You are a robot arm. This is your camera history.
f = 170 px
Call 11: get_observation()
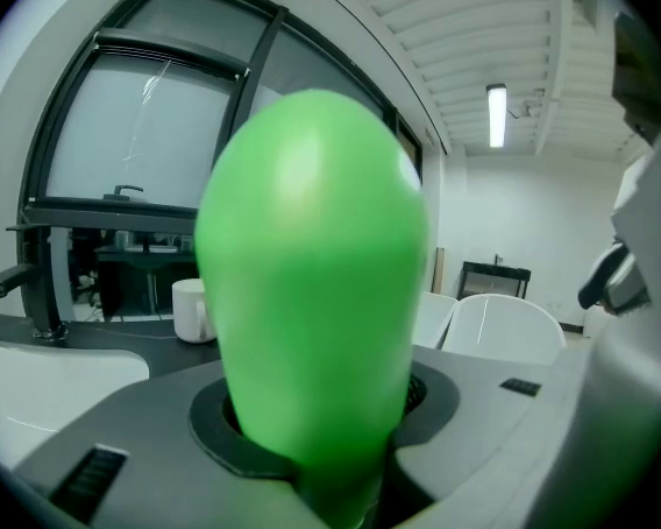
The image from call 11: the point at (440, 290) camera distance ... 2.80 metres
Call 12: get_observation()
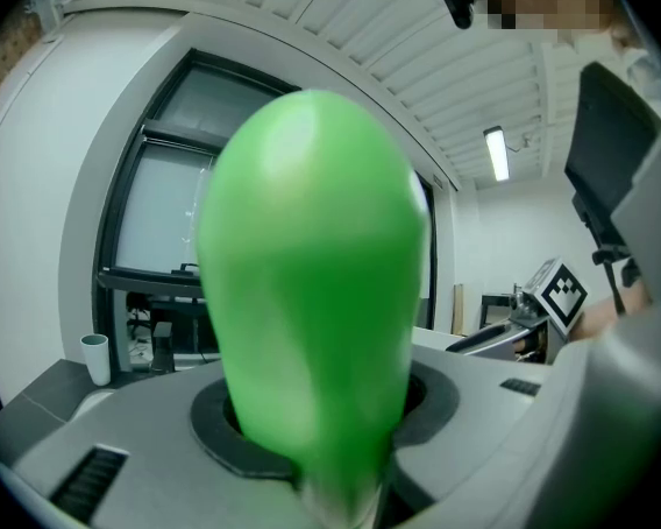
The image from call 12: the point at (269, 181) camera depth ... 0.04 metres
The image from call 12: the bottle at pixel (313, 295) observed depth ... 0.04 metres
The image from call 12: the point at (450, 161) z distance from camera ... 2.23 metres
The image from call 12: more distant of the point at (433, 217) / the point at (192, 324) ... the point at (433, 217)
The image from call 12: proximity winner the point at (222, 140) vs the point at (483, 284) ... the point at (222, 140)
